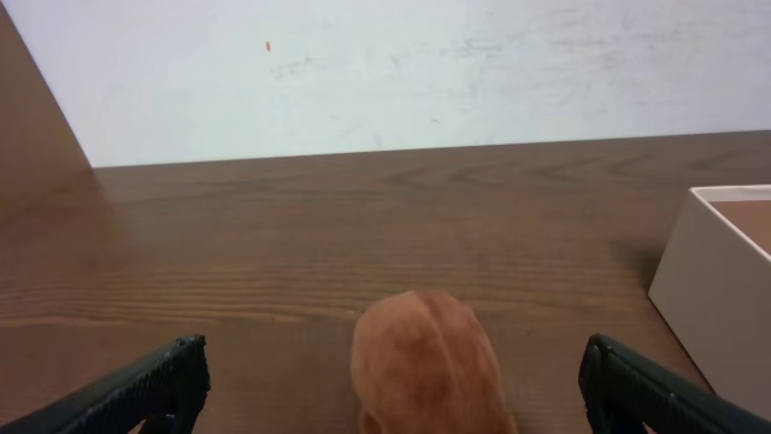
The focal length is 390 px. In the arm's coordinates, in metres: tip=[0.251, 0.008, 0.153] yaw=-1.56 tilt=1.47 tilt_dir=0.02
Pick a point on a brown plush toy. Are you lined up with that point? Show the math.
Brown plush toy: at (424, 363)
Spot straight below the gripper: below the image
Error right in the image ≈ 0.013 m
Error up in the image ≈ 0.065 m
Image right, in the arm's axes = (cos(yaw), sin(yaw)) = (cos(-1.56), sin(-1.56)) = (0.011, -1.000)
Image up, in the arm's axes = (-sin(yaw), cos(yaw)) = (1.000, 0.011)
Move = error right × image right + error up × image up = 0.013 × (0.011, -1.000) + 0.065 × (1.000, 0.011) = (0.065, -0.012) m
Target = tip + move = (0.251, 0.008) + (0.065, -0.012) = (0.316, -0.004) m
Length of the move = √(0.065² + (-0.012)²) = 0.066 m
Lined up (within 0.02 m)? 0.066 ≥ 0.02, so no
